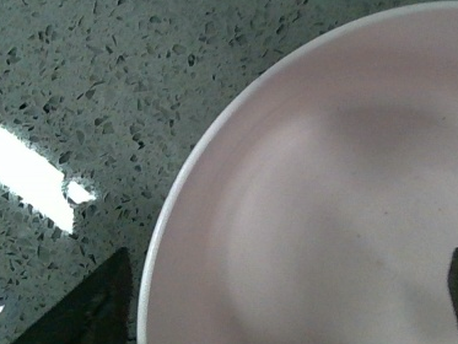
[request] Is the bowl located at (x=215, y=135) right of the gripper or left of it?
[reply] To reach the bowl located at (x=215, y=135), the hand has to go left.
[request] As the gripper's camera sees it, which way, up or down, to aim at the bowl located at (x=215, y=135)?
[reply] To line up on the bowl located at (x=215, y=135), the camera view shows the gripper should go up.
